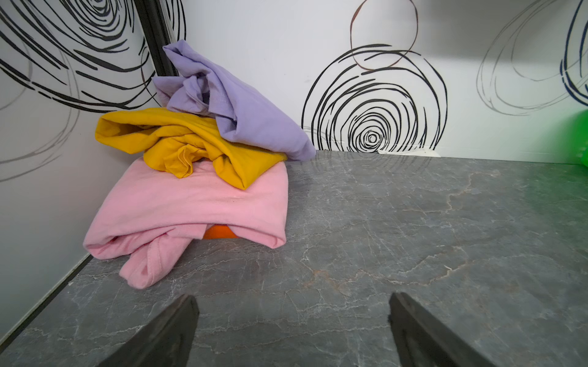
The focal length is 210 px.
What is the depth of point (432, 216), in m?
0.299
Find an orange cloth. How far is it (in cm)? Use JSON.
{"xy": [217, 233], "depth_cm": 25.3}
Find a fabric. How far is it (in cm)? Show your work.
Position in the image: (176, 138)
Endpoints: (97, 124), (270, 166)
Apparent size = √((270 − 97)² + (166 − 124)²) = 178 px
True size ≈ 21.6 cm
Depth = focal length × true size ÷ apparent size = 210 × 21.6 ÷ 178 = 25.5 cm
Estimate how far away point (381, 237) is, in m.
0.269
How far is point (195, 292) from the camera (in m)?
0.210
